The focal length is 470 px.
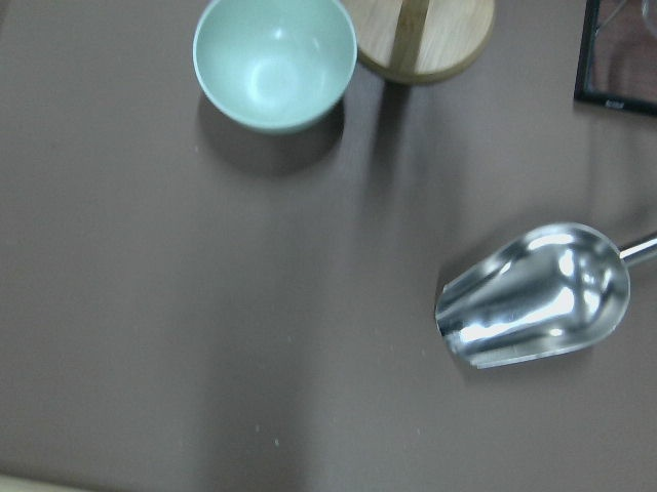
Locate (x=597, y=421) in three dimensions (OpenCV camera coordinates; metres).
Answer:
(0.225, 0.149, 0.398)

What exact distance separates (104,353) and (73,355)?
2.6cm

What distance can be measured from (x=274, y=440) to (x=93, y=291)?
203 millimetres

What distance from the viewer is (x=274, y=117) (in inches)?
17.15

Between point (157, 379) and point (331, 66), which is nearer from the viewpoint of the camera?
point (157, 379)

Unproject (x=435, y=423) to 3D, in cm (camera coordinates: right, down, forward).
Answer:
(8.9, 15.1, 39.8)

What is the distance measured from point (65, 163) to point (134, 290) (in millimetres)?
137

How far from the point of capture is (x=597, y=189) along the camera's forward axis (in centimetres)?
43.0

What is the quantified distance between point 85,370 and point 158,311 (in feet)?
0.26

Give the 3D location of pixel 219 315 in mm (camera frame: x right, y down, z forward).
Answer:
(-96, 62, 412)

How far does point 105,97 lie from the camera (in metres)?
0.45

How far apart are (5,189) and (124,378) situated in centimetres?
20.6

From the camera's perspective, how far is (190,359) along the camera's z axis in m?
0.41

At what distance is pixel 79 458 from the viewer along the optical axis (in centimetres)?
39.3

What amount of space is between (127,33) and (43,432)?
0.37 metres

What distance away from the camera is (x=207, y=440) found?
0.40 m

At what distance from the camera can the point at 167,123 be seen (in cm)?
44.1

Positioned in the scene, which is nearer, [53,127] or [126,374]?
[126,374]

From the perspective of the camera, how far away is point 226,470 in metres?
0.39

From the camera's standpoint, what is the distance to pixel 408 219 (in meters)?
0.43

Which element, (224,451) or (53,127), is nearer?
(224,451)
